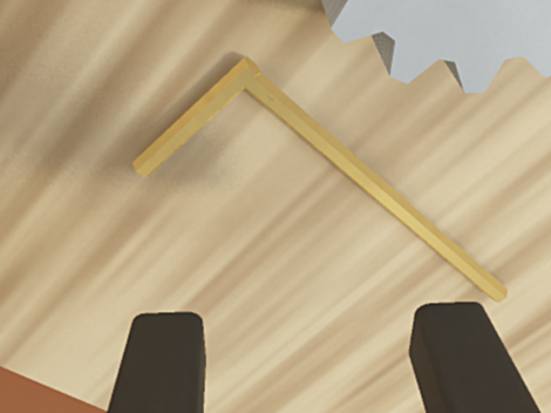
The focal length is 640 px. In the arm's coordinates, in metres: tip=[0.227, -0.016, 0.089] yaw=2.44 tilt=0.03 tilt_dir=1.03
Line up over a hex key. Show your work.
Hex key: at (326, 147)
Going straight down, the gripper lands at: (289, 186)
Error right in the picture ≈ 0.006 m
Error up in the picture ≈ 0.012 m
Picture right, in the arm's axes = (cos(yaw), sin(yaw)) = (cos(2.44), sin(2.44)) = (-0.764, 0.645)
Picture up, in the arm's axes = (-sin(yaw), cos(yaw)) = (-0.645, -0.764)
Move = error right · picture right + error up · picture up = 0.006 · (-0.764, 0.645) + 0.012 · (-0.645, -0.764) = (-0.012, -0.005) m
New position = tip + move = (0.227, -0.016) + (-0.012, -0.005) = (0.215, -0.021) m
Distance to move = √((-0.012)² + (-0.005)²) = 0.013 m
Lined up already (within 0.02 m)? 0.013 < 0.02, so yes
